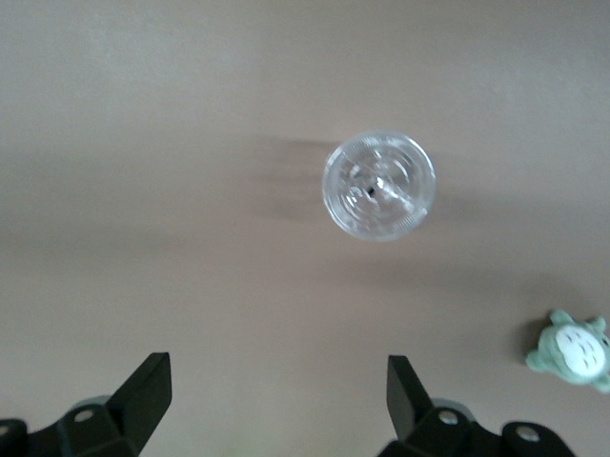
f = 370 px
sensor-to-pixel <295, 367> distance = 55 centimeters
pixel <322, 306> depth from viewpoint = 52 centimeters
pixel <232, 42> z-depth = 42 centimeters
